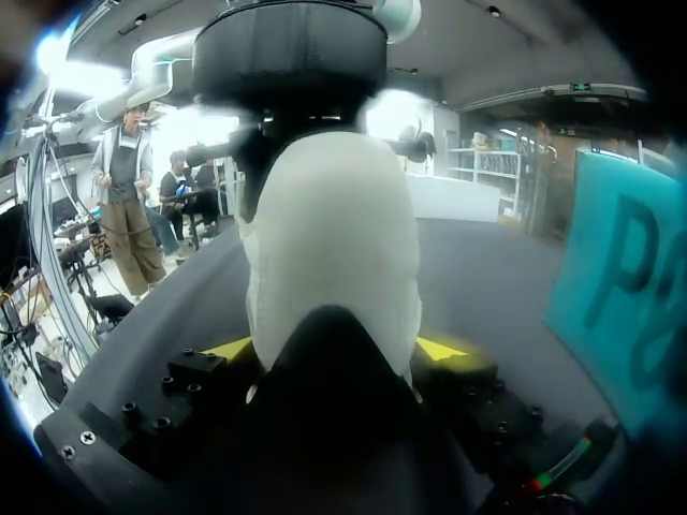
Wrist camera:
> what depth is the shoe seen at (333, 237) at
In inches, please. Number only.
2.7
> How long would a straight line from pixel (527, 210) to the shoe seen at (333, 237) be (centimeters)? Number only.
382.1
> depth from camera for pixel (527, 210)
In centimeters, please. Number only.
244.8
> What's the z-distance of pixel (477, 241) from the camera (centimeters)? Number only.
34.7
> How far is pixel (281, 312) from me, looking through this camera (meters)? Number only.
0.073
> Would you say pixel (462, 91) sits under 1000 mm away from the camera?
No
